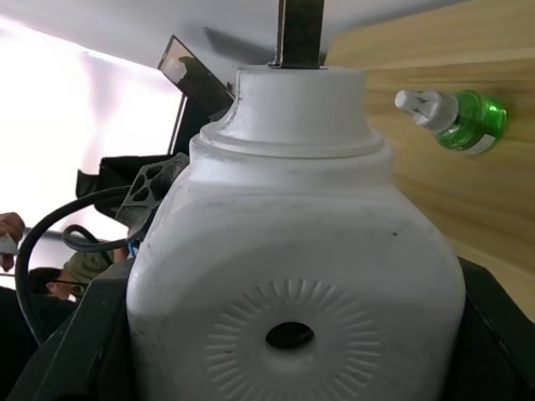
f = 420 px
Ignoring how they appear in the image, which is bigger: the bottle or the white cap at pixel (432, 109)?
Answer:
The bottle.
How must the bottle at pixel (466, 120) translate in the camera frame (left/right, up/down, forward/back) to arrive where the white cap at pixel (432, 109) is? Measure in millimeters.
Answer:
Left: 27 mm / up: 6 mm / back: 5 mm.
